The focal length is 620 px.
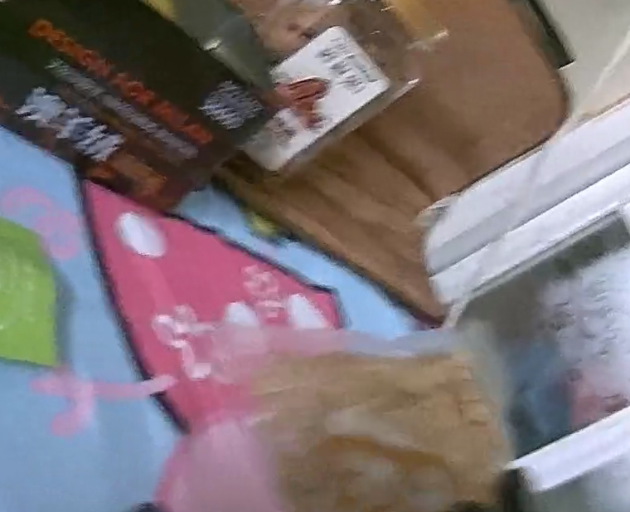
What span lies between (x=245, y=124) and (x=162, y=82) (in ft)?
0.151

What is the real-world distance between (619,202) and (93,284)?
0.588 m

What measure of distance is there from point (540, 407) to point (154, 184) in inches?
19.58

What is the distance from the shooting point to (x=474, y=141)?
1.980 feet

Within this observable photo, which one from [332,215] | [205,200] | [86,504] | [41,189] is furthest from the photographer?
[332,215]

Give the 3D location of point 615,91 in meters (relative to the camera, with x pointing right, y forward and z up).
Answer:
(0.326, 0.612, 0.194)

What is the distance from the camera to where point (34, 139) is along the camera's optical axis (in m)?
0.251

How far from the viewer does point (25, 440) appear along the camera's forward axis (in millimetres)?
166

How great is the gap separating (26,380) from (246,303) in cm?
15.3

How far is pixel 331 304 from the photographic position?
0.406 m

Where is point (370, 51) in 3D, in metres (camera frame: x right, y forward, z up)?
(0.033, 0.363, 0.126)

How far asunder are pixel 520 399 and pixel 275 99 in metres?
0.484

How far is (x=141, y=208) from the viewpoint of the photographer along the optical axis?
29.3 centimetres

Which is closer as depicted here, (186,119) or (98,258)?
(98,258)

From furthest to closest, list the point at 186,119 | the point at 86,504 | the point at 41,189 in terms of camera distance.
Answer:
the point at 186,119 → the point at 41,189 → the point at 86,504

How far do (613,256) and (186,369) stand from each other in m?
0.542

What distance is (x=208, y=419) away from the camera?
0.242m

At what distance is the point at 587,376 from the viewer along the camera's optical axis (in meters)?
0.599

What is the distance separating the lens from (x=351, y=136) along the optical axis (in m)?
0.554

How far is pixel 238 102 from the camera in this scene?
0.889 feet

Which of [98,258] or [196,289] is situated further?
[196,289]

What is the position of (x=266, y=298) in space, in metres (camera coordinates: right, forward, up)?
(-0.027, 0.341, -0.023)

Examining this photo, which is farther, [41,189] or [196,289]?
[196,289]
